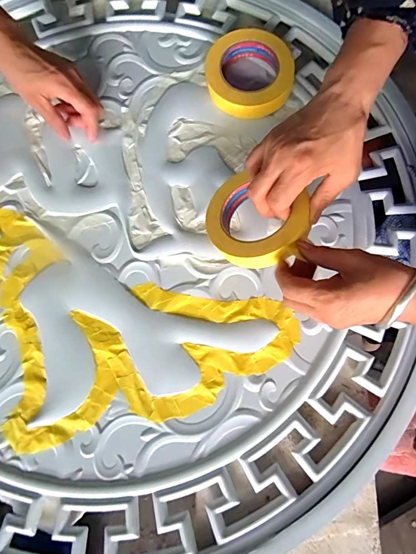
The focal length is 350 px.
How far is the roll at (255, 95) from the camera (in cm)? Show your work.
Edges: (249, 28), (249, 119)
True span ~ 12.2 cm
Apparent span = 119 - 28 = 91 px
Distance from the camera = focal length * true span / apparent span = 350 * 12.2 / 91 = 46.9 cm
